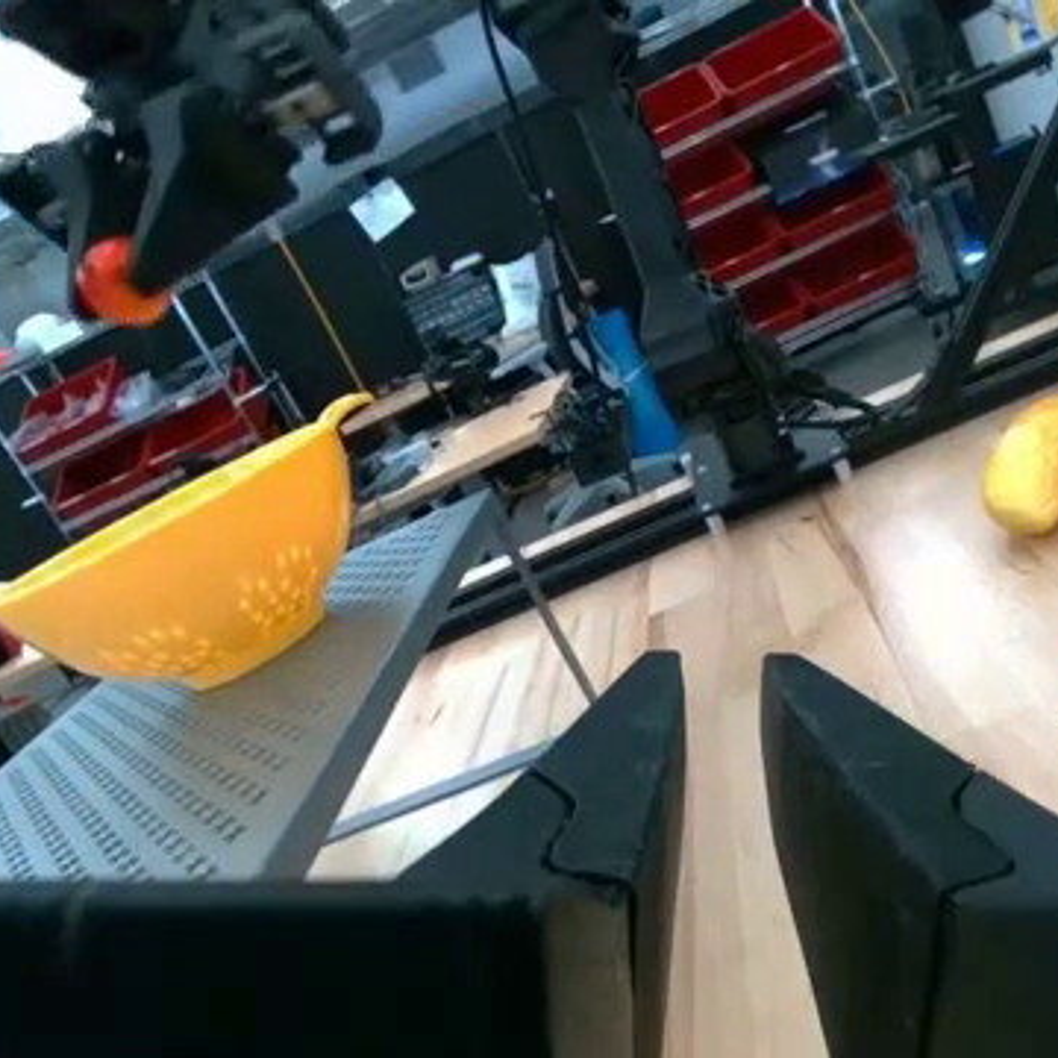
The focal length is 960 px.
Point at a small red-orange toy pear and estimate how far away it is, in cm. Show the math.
Pixel: (119, 304)
Endpoints: (91, 247), (144, 324)
Apparent size = √((144 − 91)² + (324 − 247)²) = 93 px
Real size ≈ 3.4 cm
Distance = focal length × real size ÷ apparent size = 960 × 3.4 ÷ 93 = 35.1 cm
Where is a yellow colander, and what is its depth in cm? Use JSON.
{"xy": [171, 601], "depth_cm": 34.1}
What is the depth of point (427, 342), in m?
4.816
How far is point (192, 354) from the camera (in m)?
4.846
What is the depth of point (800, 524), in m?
0.694
